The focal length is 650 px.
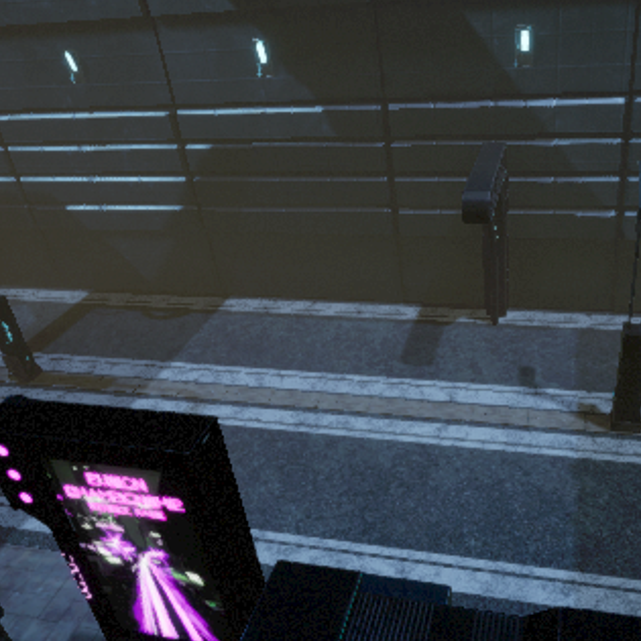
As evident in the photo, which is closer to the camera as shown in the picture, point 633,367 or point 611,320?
point 633,367

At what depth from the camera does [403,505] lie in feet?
42.0

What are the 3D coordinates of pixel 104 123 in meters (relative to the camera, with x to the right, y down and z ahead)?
(-5.98, -5.65, 19.41)

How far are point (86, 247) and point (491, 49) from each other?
14.4m

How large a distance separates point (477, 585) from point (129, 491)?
6.93 metres

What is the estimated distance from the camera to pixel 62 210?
2168 cm

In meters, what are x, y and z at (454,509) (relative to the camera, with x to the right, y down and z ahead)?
(2.65, 3.64, 12.45)

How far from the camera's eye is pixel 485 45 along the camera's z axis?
48.7 ft

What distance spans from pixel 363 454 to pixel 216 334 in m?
7.07

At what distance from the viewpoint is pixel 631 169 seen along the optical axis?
14.9 m

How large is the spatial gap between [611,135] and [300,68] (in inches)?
315

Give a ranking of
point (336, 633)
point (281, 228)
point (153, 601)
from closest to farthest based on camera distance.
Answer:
point (336, 633)
point (153, 601)
point (281, 228)

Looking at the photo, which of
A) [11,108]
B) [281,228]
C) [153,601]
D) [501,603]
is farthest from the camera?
[11,108]

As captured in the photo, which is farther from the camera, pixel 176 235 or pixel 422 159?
pixel 176 235

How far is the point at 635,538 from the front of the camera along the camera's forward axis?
1112cm

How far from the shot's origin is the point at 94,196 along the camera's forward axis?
825 inches

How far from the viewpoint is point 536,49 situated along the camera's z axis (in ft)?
47.6

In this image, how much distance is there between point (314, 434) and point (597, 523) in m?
6.38

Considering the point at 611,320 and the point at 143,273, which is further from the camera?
the point at 143,273

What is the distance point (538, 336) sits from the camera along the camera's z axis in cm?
1687

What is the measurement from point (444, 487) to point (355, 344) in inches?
230

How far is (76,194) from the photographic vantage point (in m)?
21.1

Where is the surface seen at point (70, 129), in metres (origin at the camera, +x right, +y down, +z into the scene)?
(-7.08, -5.58, 19.92)
